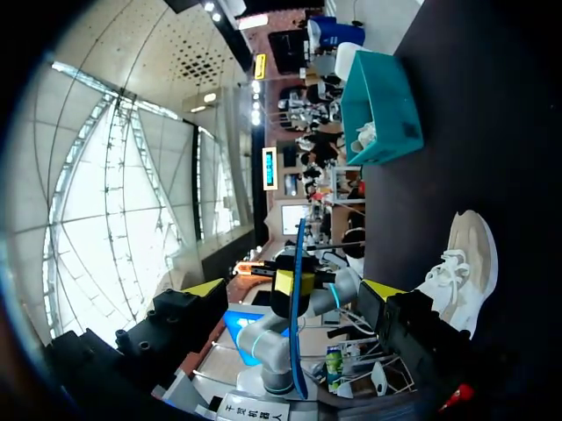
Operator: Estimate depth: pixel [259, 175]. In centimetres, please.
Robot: I'd estimate 685.1 cm.
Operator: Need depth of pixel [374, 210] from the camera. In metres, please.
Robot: Close to 0.814 m.
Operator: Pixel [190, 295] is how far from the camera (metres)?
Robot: 0.072 m, roughly.
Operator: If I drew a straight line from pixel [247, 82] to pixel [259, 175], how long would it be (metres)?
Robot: 3.743 m
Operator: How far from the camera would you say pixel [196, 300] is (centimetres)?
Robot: Pixel [196, 300] sits about 7.0 cm away.
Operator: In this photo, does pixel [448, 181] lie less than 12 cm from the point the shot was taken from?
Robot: nope
